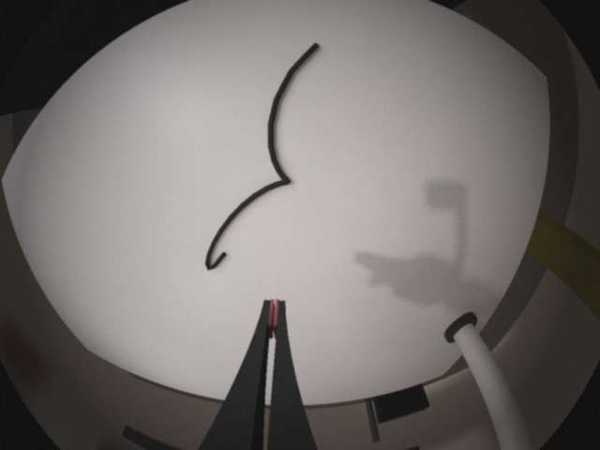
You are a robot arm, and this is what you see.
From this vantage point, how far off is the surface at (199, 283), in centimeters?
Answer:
25.4 cm or so.
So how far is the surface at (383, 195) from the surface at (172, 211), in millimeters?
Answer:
It's about 242 mm.
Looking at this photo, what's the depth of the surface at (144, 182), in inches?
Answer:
I'd say 7.6 in.
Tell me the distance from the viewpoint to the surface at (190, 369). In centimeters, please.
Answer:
Somewhere near 38.9 cm.
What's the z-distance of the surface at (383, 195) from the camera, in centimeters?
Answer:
About 20.5 cm from the camera.
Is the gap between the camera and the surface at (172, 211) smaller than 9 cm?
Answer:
No.
